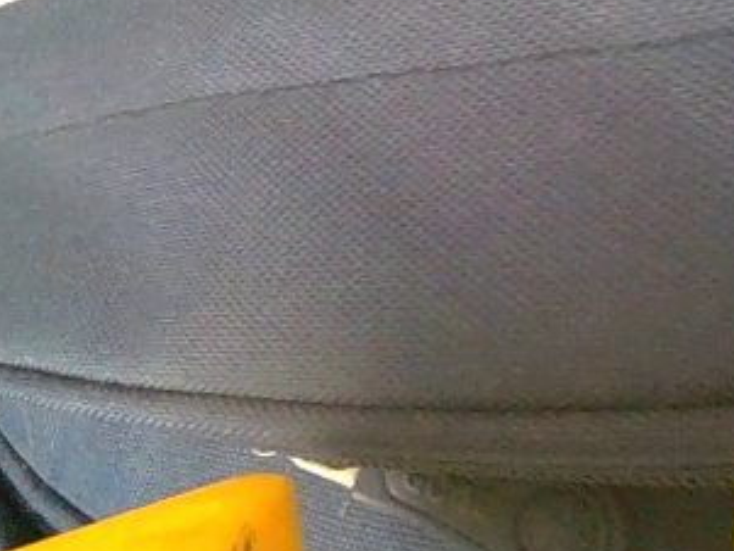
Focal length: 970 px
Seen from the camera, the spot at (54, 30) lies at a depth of 14.2 centimeters.
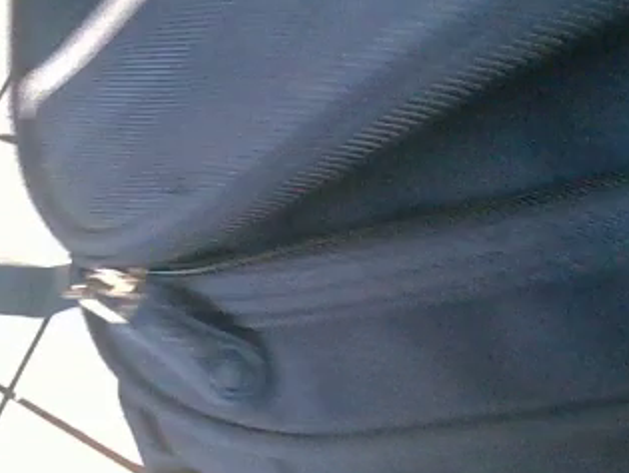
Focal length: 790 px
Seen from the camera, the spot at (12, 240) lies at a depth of 35.2 centimeters.
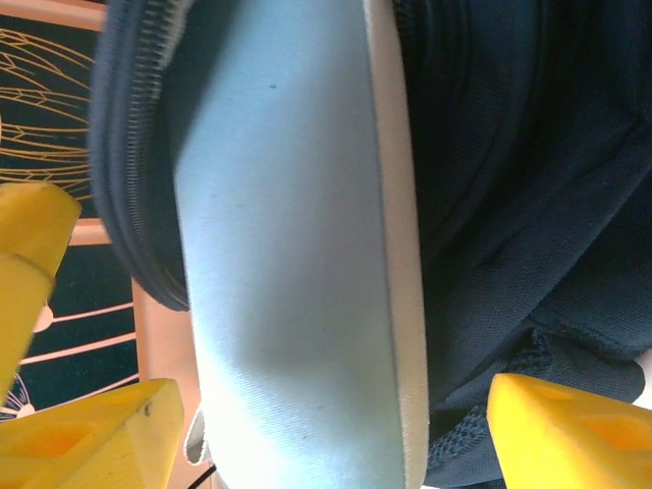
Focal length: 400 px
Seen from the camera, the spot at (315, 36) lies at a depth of 8.2 centimeters.
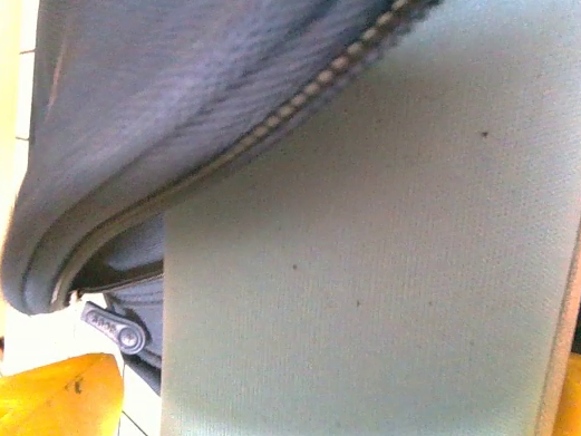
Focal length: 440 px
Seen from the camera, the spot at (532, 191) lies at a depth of 6.0 centimeters.
